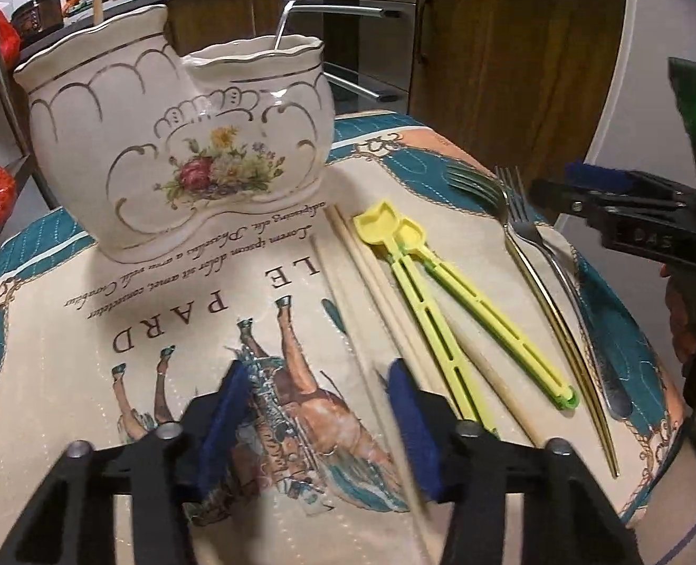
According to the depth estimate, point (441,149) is 25.5 centimeters from the camera.
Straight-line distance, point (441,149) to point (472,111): 34.2 centimeters.
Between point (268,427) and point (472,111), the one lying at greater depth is point (472,111).
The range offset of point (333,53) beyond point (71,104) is 67.8 centimeters.
